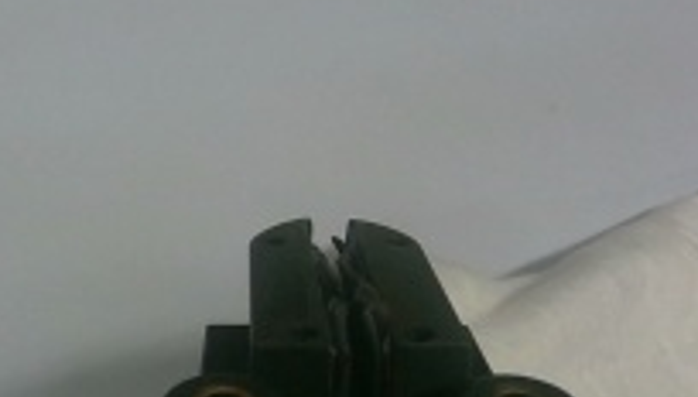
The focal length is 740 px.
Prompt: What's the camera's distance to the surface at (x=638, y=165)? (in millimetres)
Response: About 265 millimetres.

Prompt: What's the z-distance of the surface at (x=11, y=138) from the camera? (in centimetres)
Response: About 19.6 centimetres.

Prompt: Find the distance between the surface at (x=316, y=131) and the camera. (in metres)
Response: About 0.232 metres.

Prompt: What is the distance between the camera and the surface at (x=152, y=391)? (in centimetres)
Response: About 16.1 centimetres.

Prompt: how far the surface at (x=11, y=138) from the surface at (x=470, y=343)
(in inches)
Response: About 6.3 inches.

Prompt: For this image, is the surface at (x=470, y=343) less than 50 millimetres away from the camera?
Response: No.

